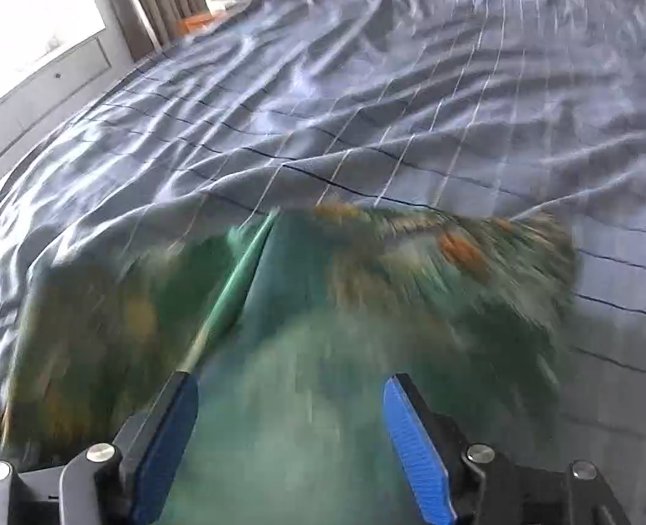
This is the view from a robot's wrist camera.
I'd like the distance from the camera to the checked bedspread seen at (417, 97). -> 445 mm
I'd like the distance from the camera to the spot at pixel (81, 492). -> 54 mm
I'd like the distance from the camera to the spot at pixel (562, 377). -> 191 mm
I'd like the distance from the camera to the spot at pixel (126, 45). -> 1648 mm
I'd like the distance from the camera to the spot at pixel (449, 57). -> 541 mm
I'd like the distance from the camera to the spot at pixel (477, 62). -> 524 mm
